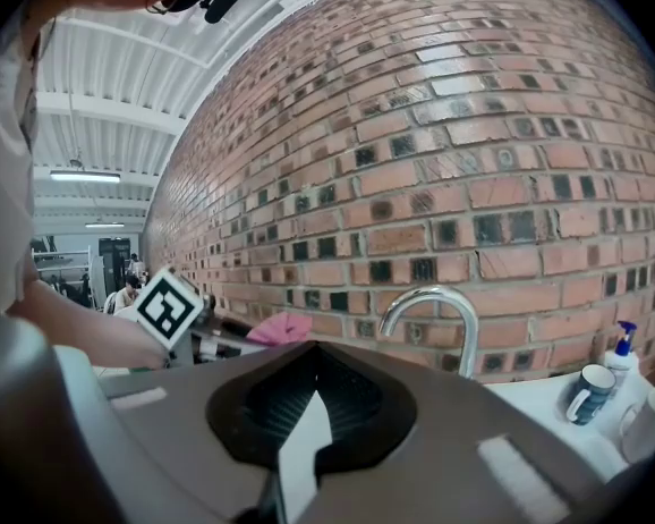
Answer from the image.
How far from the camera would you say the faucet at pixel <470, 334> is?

19.0 cm

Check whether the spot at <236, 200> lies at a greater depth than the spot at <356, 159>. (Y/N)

Y

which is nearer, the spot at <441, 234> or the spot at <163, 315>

The spot at <163, 315>

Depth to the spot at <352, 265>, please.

35.7 cm

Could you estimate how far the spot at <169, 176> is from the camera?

136.4 cm

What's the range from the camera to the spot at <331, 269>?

38.4 cm

